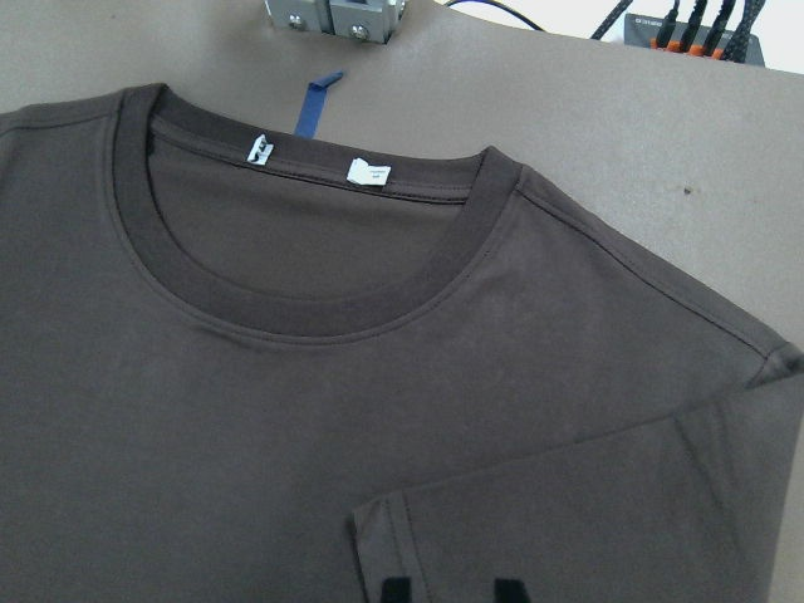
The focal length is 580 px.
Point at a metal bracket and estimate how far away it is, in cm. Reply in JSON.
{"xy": [358, 19], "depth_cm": 28.5}
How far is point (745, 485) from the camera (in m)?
0.233
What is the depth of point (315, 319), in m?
0.258
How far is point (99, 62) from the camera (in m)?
0.304
